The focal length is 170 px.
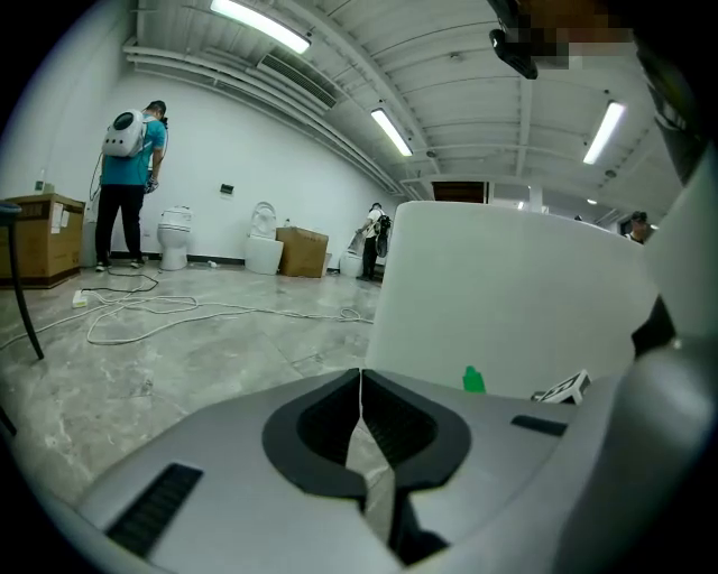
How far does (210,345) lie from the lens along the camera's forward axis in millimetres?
463

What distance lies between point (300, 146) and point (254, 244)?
82.17 inches

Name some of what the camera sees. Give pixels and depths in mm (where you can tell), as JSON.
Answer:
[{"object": "backpack", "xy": [123, 136]}, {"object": "bathtub wall", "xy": [505, 293], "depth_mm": 319}, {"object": "bottle", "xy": [475, 380], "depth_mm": 219}]

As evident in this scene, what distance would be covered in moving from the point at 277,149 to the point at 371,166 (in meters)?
2.107

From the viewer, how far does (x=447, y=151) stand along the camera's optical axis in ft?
8.843

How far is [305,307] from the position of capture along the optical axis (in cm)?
110.5

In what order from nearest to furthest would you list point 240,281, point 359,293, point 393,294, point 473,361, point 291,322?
1. point 473,361
2. point 393,294
3. point 291,322
4. point 240,281
5. point 359,293

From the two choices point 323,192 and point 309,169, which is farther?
point 323,192

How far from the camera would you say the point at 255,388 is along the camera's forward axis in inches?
14.50

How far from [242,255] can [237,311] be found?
2.035 metres

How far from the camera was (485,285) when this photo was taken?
0.348 metres

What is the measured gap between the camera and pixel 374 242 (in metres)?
3.393

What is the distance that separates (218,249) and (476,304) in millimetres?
2919

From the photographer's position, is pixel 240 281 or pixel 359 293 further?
pixel 359 293

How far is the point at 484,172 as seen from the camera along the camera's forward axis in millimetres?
2751

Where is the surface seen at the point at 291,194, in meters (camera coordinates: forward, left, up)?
(2.659, 1.179, 1.638)

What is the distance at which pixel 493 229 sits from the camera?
331mm

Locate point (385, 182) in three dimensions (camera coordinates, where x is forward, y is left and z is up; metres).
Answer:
(4.049, -0.724, 2.794)
